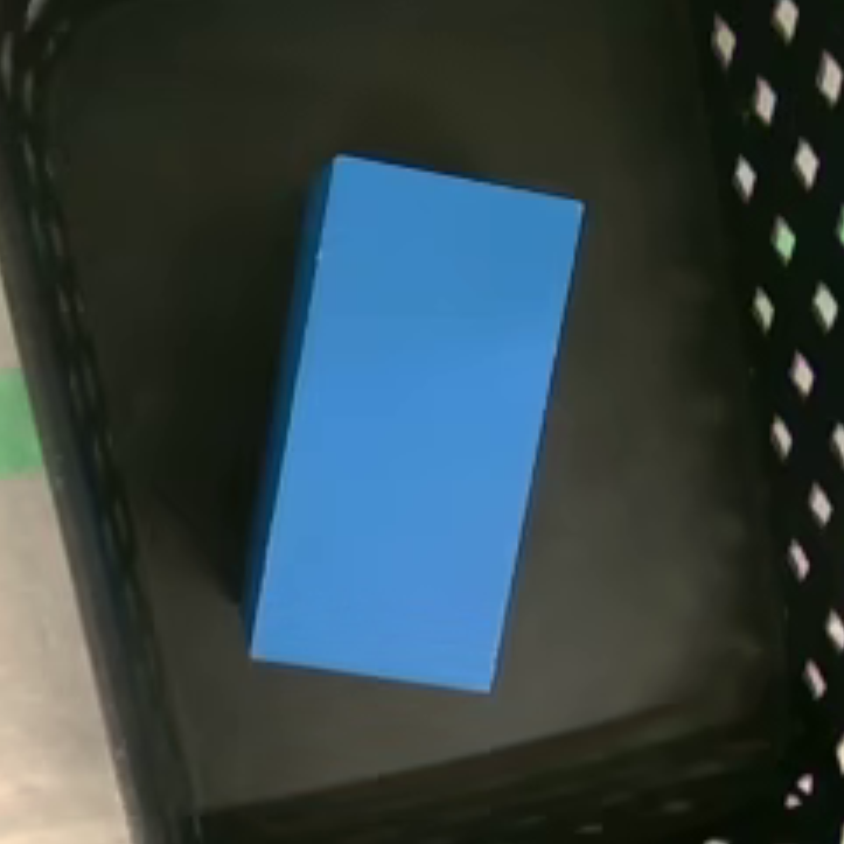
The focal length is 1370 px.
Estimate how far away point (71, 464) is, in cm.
20.0
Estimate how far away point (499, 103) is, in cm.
25.2
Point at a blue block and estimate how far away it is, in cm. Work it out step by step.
Pixel: (432, 274)
Edges: (366, 674), (451, 180)
Apparent span = √((451 - 366)² + (674 - 180)²) = 501 px
Physical span ≈ 7.9 cm
Distance = focal length × physical span / apparent span = 1370 × 7.9 / 501 = 21.6 cm
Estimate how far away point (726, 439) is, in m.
0.267
